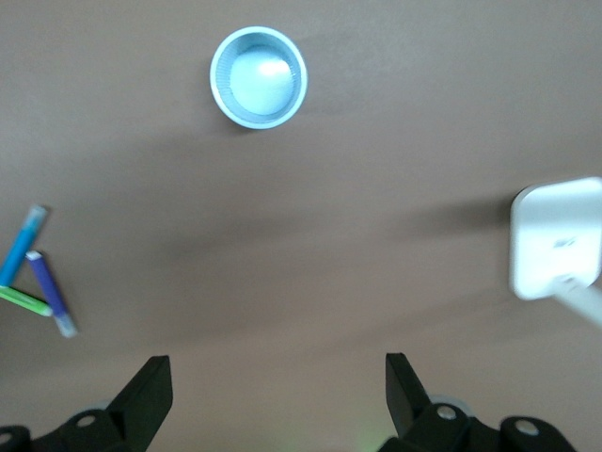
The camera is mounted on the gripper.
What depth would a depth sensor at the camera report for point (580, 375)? 603 mm.
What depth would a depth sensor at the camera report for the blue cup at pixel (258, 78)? 426 mm.
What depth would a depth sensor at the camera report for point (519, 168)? 479 mm.
